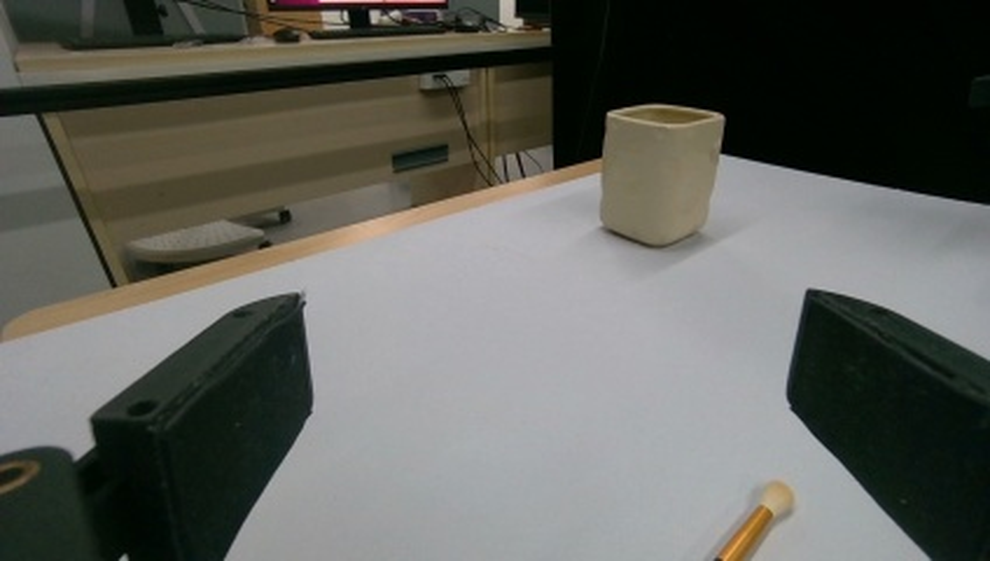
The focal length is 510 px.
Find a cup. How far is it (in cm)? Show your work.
Pixel: (661, 150)
Edges: (603, 167), (712, 182)
Size in pixels = sqrt((712 - 603)**2 + (182 - 167)**2) = 110 px
Physical size ~ 9.5 cm
Depth = focal length * physical size / size in pixels = 510 * 9.5 / 110 = 44.0 cm
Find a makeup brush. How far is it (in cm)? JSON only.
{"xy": [774, 506], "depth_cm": 21.0}
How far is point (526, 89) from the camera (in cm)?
178.3
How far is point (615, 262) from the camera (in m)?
0.424
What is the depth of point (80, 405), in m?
0.283
